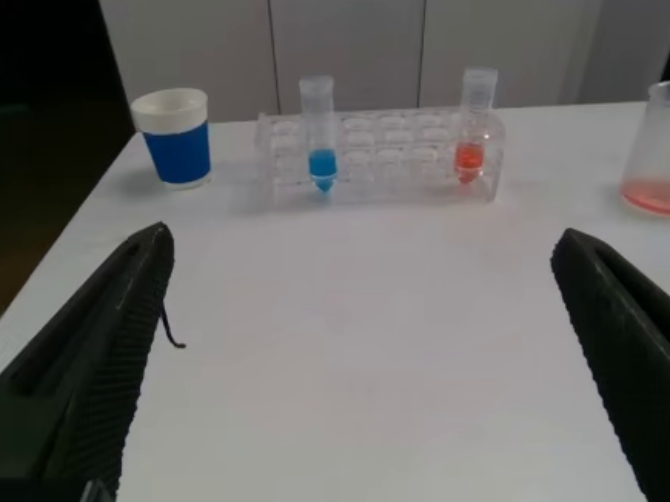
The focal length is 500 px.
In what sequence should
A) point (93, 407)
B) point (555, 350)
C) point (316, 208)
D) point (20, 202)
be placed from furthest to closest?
point (20, 202) → point (316, 208) → point (555, 350) → point (93, 407)

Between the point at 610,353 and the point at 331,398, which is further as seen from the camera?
the point at 331,398

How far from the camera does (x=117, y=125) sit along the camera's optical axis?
2721mm

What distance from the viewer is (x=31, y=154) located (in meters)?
2.471

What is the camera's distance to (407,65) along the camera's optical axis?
1.360 meters

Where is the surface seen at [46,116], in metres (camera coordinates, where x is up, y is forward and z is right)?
(0.799, 2.881, -1.706)

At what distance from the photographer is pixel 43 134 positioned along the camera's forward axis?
8.720 ft

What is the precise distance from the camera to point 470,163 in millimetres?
495

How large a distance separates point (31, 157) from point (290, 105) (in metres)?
1.742

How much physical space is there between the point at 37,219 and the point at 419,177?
1981mm

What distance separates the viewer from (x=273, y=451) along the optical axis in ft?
0.964

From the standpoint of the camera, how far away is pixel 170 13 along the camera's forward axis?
1.181m

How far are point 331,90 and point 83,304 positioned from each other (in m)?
0.408

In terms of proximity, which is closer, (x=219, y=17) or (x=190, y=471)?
(x=190, y=471)

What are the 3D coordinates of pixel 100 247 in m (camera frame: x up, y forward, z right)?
(0.004, 0.465, -0.223)

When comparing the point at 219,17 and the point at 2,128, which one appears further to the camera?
the point at 2,128

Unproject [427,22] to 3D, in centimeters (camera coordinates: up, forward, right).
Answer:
(58.8, 129.6, 23.7)

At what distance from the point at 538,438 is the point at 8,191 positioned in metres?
2.508

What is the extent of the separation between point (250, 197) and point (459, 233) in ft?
0.718

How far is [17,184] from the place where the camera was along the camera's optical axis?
224.0 cm

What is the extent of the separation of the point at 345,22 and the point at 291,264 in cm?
103.8

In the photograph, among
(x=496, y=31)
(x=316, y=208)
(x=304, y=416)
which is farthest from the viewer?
(x=496, y=31)

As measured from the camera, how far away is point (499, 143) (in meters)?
0.482
